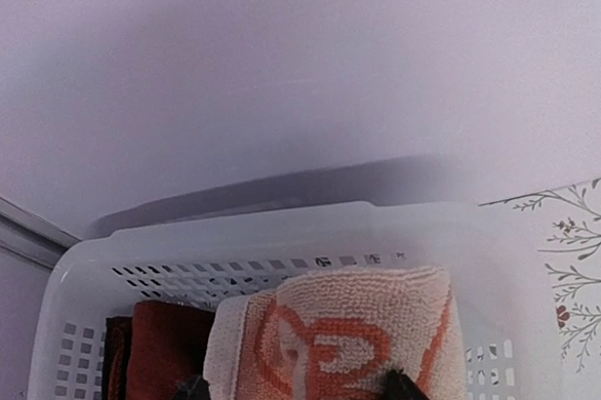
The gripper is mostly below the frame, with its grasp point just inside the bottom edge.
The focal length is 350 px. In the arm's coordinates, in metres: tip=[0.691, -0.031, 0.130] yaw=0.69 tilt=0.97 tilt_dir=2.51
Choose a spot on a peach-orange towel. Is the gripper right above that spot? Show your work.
Peach-orange towel: pixel (358, 333)
Spot straight below the gripper: (298, 392)
Error right in the image ≈ 0.020 m
Error up in the image ≈ 0.016 m
Image right, in the arm's axes = (cos(yaw), sin(yaw)) = (cos(0.69), sin(0.69)) = (0.771, 0.637)
Image up, in the arm's axes = (-sin(yaw), cos(yaw)) = (-0.637, 0.771)
Move = error right × image right + error up × image up = 0.020 × (0.771, 0.637) + 0.016 × (-0.637, 0.771) = (0.005, 0.025) m
Goal = tip + move = (0.691, -0.031) + (0.005, 0.025) = (0.696, -0.006) m
Distance to move = √(0.005² + 0.025²) = 0.025 m
Lined up (within 0.02 m)? 0.025 ≥ 0.02, so no
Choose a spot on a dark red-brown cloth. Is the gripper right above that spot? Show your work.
Dark red-brown cloth: pixel (169, 332)
Spot straight below the gripper: (298, 392)
Error right in the image ≈ -0.100 m
Error up in the image ≈ 0.028 m
Image right, in the arm's axes = (cos(yaw), sin(yaw)) = (cos(0.69), sin(0.69)) = (0.771, 0.637)
Image up, in the arm's axes = (-sin(yaw), cos(yaw)) = (-0.637, 0.771)
Move = error right × image right + error up × image up = -0.100 × (0.771, 0.637) + 0.028 × (-0.637, 0.771) = (-0.095, -0.042) m
Goal = tip + move = (0.691, -0.031) + (-0.095, -0.042) = (0.596, -0.073) m
Distance to move = √((-0.095)² + (-0.042)²) = 0.104 m
Lined up (within 0.02 m)? 0.104 ≥ 0.02, so no
